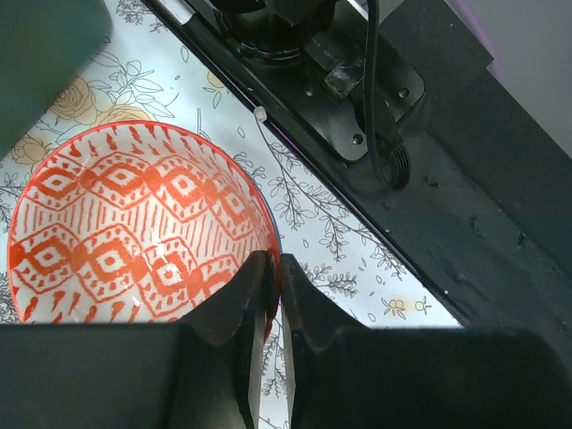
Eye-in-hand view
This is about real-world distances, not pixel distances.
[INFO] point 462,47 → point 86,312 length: 10 in
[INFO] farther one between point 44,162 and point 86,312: point 86,312
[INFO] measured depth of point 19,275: 6 in
